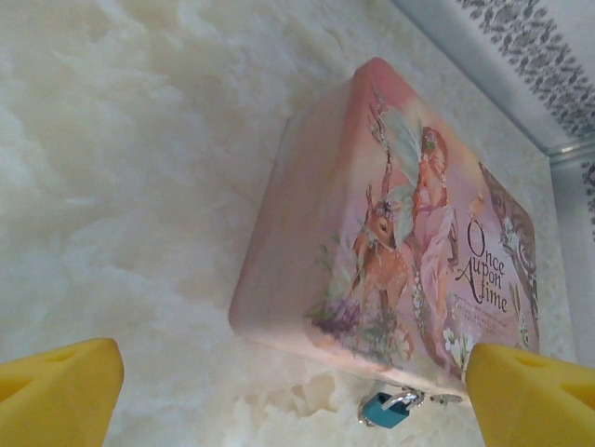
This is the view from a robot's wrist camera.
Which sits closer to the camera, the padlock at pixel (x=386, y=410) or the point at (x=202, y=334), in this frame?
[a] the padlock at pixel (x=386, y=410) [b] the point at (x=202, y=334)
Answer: b
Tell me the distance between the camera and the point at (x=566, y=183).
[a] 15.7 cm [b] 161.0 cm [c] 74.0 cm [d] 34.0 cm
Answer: c
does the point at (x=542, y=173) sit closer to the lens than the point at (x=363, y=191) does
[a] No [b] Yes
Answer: a
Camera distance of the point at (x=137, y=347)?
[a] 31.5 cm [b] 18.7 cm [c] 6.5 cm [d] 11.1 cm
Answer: b
